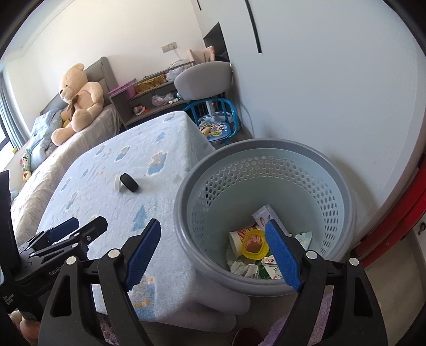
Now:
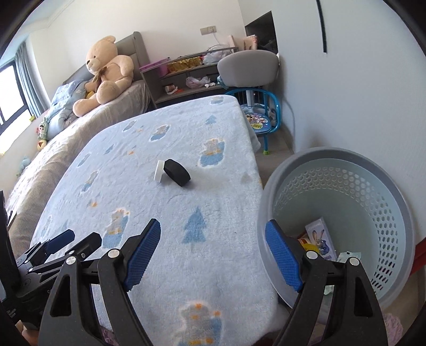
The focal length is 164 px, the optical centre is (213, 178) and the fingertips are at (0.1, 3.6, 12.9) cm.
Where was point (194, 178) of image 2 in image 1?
[142, 184]
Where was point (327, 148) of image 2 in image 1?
[250, 140]
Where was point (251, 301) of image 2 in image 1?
[174, 269]
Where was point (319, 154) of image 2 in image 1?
[240, 147]
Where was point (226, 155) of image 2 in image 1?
[166, 163]
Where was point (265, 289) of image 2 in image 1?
[184, 259]
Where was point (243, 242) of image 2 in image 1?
[170, 225]
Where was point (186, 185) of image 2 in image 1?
[136, 191]
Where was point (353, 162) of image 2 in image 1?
[279, 148]
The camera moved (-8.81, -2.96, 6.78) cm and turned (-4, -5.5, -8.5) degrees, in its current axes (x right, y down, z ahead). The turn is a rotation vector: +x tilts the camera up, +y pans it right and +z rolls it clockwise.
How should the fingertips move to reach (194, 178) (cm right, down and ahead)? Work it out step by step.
In image 1: (142, 184)
Lens distortion: too large to triangulate
Depth ≈ 27.7 cm
Right of the camera = (x - centre x) · depth / focal length = (194 - 213) · 27.7 / 164 = -3.2 cm
Down from the camera = (y - centre y) · depth / focal length = (178 - 178) · 27.7 / 164 = 0.0 cm
Offset = (right, down, depth) - fingertips = (-3.2, 0.0, 27.7) - (0.1, 3.6, 12.9) = (-3.3, -3.6, 14.8) cm
Would the fingertips close on that exact spot? no
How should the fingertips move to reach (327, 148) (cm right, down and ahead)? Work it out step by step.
In image 1: (250, 140)
Lens distortion: too large to triangulate
Depth ≈ 21.9 cm
Right of the camera ≈ 18.8 cm
Down from the camera ≈ -4.9 cm
Offset = (right, down, depth) - fingertips = (18.8, -4.9, 21.9) - (0.1, 3.6, 12.9) = (18.7, -8.5, 9.0) cm
Would the fingertips close on that exact spot? no
